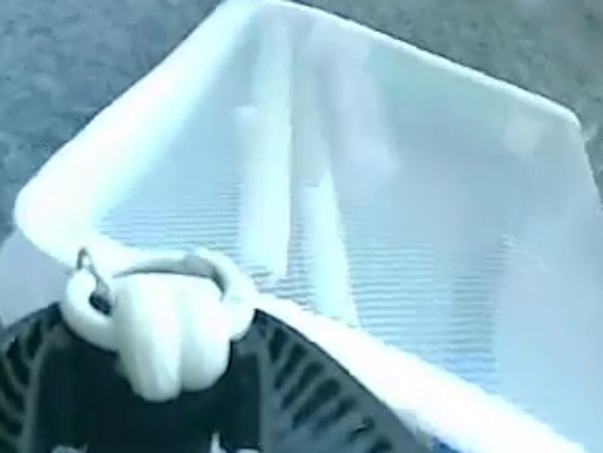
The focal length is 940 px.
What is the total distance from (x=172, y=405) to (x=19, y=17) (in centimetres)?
22.3

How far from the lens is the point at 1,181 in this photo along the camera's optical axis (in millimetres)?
270

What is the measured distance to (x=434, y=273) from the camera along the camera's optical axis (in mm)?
293

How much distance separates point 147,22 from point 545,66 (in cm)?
15.5

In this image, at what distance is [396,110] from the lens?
0.323 m

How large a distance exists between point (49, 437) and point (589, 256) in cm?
25.1

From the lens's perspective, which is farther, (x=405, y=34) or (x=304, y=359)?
(x=405, y=34)

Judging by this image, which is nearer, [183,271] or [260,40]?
[183,271]

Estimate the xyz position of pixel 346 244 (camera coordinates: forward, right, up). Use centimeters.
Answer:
(29.1, 1.4, -0.5)

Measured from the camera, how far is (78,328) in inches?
4.49

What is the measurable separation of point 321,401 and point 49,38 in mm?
227

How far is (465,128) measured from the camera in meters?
0.334

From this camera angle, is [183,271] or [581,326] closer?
[183,271]

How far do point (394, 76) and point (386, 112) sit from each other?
15 mm

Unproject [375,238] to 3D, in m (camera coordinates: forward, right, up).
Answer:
(0.297, 0.023, -0.003)

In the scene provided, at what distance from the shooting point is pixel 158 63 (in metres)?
0.309

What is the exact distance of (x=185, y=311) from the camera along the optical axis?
0.369 ft

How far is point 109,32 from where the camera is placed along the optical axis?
0.310 m

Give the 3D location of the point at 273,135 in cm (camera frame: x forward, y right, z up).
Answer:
(30.1, -0.9, 2.9)

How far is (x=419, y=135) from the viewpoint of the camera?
324 mm

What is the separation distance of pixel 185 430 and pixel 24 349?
21 mm
